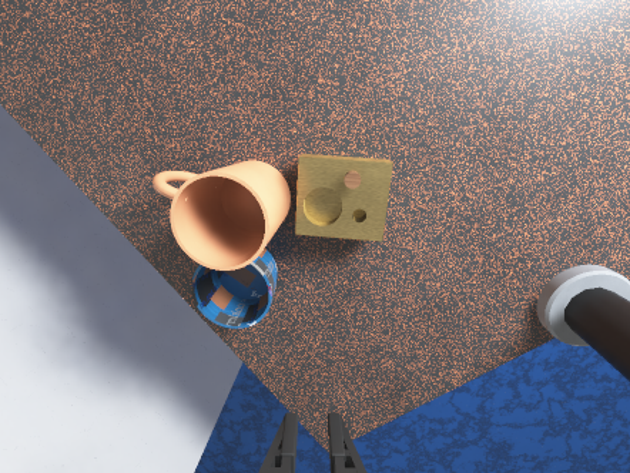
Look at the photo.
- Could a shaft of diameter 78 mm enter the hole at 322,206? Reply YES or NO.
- NO
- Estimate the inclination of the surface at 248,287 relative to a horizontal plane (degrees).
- approximately 0 deg
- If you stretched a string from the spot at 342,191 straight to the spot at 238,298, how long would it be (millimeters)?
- approximately 180 mm
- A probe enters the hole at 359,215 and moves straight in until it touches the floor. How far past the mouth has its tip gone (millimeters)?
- approximately 20 mm
